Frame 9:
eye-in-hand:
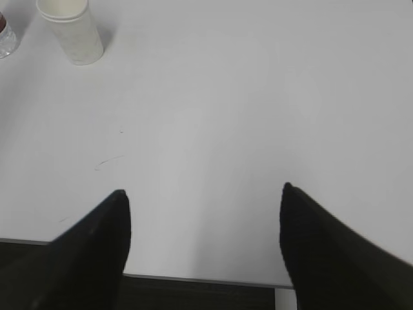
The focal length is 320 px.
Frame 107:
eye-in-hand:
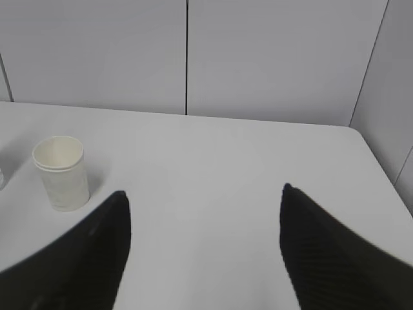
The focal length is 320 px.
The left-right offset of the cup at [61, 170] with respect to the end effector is 0.181 m to the left.
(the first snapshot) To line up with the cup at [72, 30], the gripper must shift left.
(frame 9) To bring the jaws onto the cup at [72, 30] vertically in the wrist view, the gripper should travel 0.036 m up.
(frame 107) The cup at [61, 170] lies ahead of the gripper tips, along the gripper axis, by 0.267 m.
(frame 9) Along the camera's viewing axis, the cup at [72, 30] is 0.412 m out.
